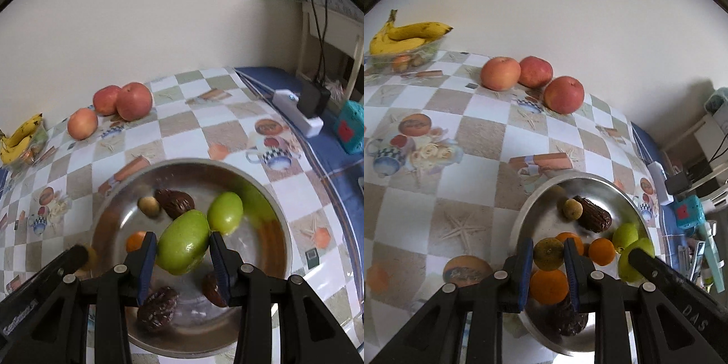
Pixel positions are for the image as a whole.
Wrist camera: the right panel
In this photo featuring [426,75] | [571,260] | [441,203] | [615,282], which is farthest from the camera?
[426,75]

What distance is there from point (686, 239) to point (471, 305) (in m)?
0.565

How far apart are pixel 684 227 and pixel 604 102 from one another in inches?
16.76

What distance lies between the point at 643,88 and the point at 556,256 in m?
0.518

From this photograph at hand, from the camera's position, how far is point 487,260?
14.7 cm

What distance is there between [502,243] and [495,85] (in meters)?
0.245

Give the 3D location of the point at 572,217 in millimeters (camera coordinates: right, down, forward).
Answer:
(32, 42, 204)

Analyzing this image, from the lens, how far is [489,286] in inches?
2.55

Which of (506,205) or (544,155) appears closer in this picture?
(506,205)

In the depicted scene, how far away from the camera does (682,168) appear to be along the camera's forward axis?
1.630 feet

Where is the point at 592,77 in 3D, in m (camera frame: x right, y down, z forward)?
(0.122, -0.280, 0.387)

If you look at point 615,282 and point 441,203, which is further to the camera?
point 441,203

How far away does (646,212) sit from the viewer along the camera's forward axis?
301 mm

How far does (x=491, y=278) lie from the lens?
0.070 meters

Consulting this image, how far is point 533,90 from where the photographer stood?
0.324 meters

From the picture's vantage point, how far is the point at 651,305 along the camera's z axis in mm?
47

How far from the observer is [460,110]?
208mm
